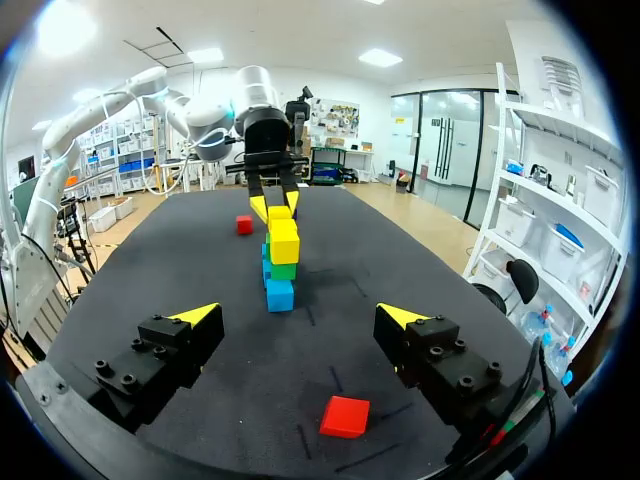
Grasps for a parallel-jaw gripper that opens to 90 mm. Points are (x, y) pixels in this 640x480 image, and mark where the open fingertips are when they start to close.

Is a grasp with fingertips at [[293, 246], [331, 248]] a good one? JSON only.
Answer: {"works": false, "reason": "finger_hits_object"}

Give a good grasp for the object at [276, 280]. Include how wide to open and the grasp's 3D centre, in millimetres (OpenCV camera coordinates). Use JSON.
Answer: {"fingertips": [[263, 247], [304, 247]], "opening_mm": 53, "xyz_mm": [-29, 18, 270]}

